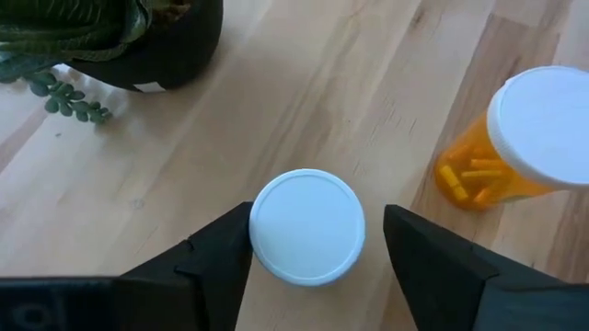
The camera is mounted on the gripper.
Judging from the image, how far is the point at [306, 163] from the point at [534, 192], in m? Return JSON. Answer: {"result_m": 0.102}
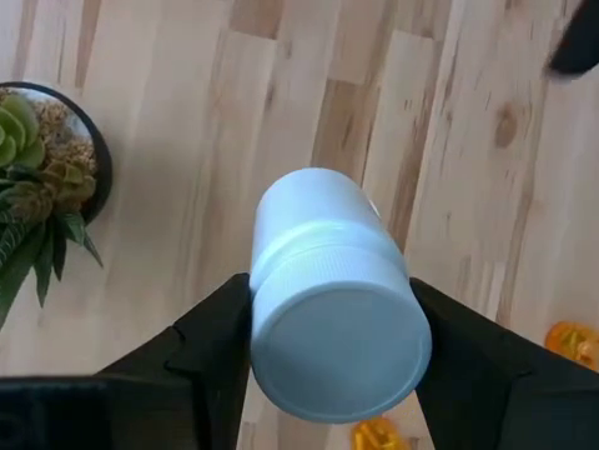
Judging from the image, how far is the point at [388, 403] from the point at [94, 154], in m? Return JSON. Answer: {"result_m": 0.232}
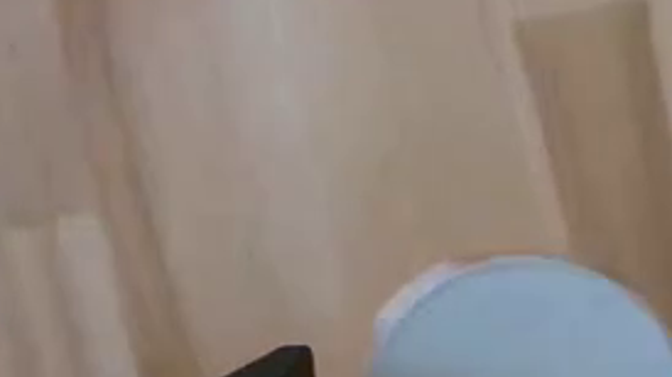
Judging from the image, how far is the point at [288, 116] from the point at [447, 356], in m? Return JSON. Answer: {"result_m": 0.085}
